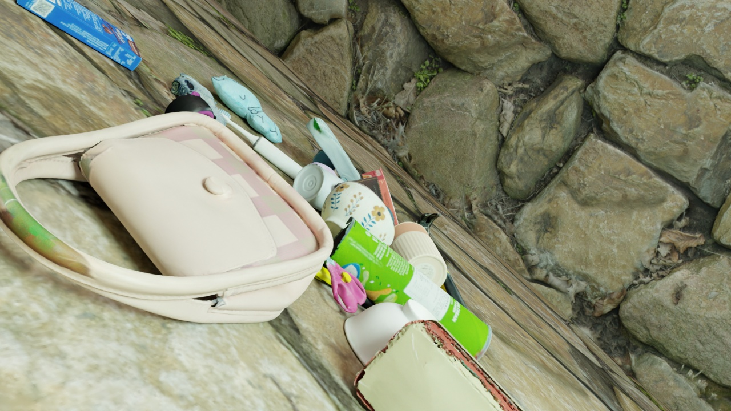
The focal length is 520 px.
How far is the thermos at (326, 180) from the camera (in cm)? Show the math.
Edge pixels: (293, 184), (393, 202)
Physical size across the line of sight ≈ 17.2 cm
Apparent size = √((393 - 293)² + (202 - 184)²) = 102 px
Depth = focal length × physical size / apparent size = 520 × 17.2 / 102 = 87.7 cm
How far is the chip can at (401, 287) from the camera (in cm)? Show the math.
Edge pixels: (335, 237), (482, 355)
Physical size across the line of sight ≈ 24.2 cm
Apparent size = √((482 - 335)² + (355 - 237)²) = 189 px
Depth = focal length × physical size / apparent size = 520 × 24.2 / 189 = 66.6 cm
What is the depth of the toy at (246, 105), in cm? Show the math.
Edge pixels: (212, 77), (281, 137)
Physical size across the line of sight ≈ 17.7 cm
Apparent size = √((281 - 212)² + (137 - 77)²) = 91 px
Depth = focal length × physical size / apparent size = 520 × 17.7 / 91 = 101.1 cm
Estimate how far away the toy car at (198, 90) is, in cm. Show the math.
Edge pixels: (171, 87), (226, 121)
Physical size across the line of sight ≈ 10.0 cm
Apparent size = √((226 - 171)² + (121 - 87)²) = 65 px
Depth = focal length × physical size / apparent size = 520 × 10.0 / 65 = 80.0 cm
